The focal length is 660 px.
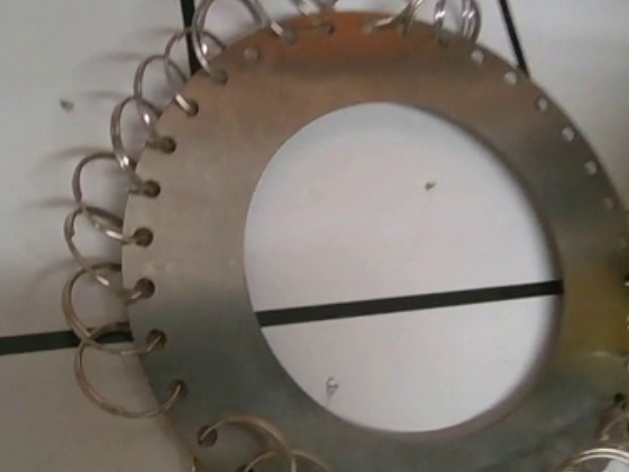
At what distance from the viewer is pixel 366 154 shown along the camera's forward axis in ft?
0.580

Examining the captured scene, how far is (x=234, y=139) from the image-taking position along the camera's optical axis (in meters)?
0.164

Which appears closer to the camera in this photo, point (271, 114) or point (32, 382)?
point (32, 382)

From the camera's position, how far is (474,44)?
0.196 metres

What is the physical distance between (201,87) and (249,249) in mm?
42

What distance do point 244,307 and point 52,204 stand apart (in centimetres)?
4.9

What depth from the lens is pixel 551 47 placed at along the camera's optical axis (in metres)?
0.212

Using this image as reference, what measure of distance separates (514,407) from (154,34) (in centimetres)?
13.0

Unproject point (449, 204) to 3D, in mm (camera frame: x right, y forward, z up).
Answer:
(36, 179, 8)

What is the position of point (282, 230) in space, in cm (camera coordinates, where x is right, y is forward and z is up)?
(-0.8, 16.2, 0.1)

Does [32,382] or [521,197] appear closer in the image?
[32,382]

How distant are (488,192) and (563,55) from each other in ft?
0.199

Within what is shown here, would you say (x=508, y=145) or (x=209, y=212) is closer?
(x=209, y=212)

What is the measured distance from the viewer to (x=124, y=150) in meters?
0.155

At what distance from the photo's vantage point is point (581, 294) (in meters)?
0.178

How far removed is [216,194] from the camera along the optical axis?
15.8 centimetres

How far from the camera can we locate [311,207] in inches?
6.54
